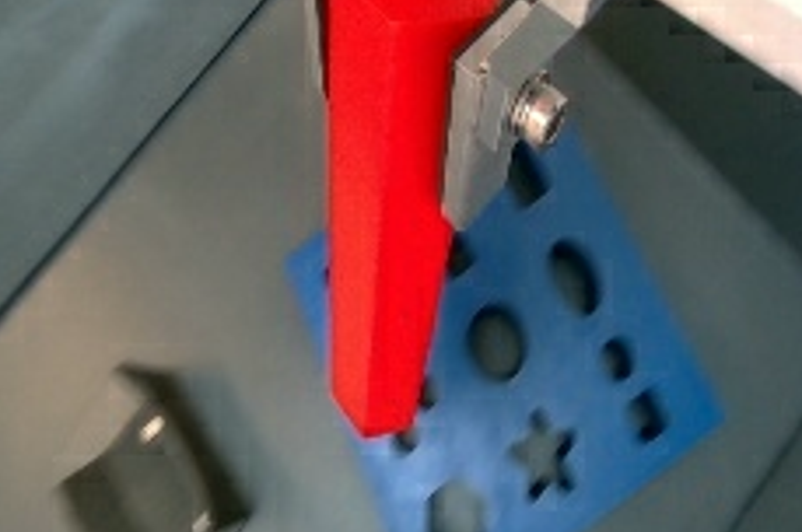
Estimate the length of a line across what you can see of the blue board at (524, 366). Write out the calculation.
True span ≈ 22.4 cm
Edge pixels: (363, 453), (659, 294)
Apparent span = √((659 - 363)² + (453 - 294)²) = 336 px
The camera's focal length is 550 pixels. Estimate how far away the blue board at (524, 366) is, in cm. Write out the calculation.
Distance = focal length × true span / apparent span = 550 × 22.4 / 336 = 36.7 cm
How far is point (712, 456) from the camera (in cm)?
39.9
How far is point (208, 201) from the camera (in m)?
0.505
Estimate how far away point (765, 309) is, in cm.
41.1
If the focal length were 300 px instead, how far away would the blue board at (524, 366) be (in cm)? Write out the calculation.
Distance = focal length × true span / apparent span = 300 × 22.4 / 336 = 20.0 cm
